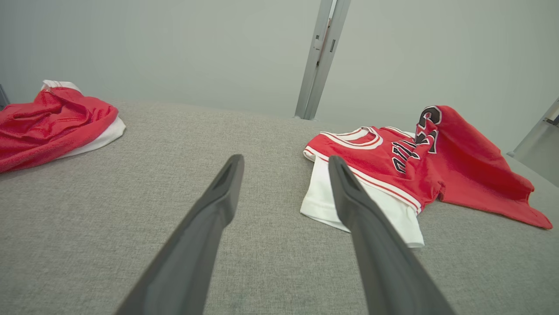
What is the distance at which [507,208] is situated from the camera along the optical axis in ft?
0.964

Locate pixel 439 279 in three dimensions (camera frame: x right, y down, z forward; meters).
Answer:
(0.154, 0.125, 0.196)

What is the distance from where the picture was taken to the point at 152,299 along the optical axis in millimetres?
49

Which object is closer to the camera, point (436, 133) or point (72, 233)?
point (72, 233)

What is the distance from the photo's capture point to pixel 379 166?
0.307 meters

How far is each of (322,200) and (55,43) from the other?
859mm

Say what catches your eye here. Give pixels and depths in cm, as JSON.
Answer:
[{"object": "wall", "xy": [130, 43], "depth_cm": 59.5}]

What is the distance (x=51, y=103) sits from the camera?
0.275 metres

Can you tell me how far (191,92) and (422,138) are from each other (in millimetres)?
646

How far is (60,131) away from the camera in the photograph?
23.5 cm

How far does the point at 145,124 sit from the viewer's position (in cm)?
32.0

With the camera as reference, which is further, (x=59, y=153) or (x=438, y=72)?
(x=438, y=72)

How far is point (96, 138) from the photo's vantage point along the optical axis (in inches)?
9.98

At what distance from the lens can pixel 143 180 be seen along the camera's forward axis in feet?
0.753

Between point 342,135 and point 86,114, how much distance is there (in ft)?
1.288

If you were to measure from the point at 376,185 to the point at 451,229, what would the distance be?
0.100 m

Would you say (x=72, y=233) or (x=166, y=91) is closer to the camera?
(x=72, y=233)

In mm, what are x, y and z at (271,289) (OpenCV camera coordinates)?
(-6, 111, 167)
